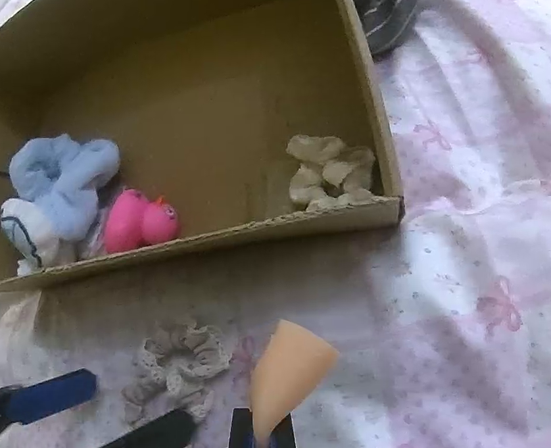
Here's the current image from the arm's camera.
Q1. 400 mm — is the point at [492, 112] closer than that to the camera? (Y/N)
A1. Y.

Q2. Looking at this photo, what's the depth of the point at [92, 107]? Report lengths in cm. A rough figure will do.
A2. 30 cm.

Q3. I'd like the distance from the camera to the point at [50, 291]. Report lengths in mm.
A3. 268 mm.

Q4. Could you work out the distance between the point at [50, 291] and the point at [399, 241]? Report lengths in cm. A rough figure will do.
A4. 24 cm.

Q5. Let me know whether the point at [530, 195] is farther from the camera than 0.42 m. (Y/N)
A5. N.

